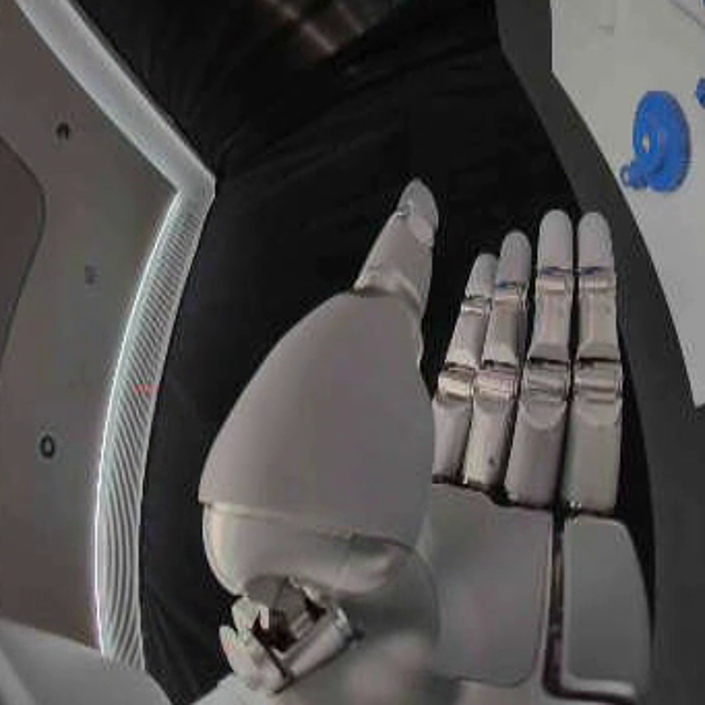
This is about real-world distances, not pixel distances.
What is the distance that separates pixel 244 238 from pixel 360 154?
2.072 ft

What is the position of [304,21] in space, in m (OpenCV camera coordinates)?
(-0.235, -0.992, 0.768)

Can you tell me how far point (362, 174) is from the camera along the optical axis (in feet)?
2.705

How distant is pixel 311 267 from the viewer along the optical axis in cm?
88.0

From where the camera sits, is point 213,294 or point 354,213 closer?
point 354,213

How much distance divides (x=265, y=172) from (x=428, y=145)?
2.880 feet

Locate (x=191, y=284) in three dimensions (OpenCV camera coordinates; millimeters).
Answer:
(-945, -291, 1485)

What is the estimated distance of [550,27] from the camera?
18.3 cm

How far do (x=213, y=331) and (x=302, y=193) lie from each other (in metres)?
0.626

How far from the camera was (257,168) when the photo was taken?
130.5 centimetres

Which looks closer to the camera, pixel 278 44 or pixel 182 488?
pixel 278 44

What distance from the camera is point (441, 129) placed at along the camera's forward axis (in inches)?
26.56

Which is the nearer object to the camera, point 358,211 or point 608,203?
point 608,203

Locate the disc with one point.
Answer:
(658, 143)

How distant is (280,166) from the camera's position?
45.64 inches

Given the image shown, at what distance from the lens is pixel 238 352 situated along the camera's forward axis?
1040 millimetres

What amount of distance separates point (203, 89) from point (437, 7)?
1.194 metres

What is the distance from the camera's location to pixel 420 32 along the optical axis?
69.7cm
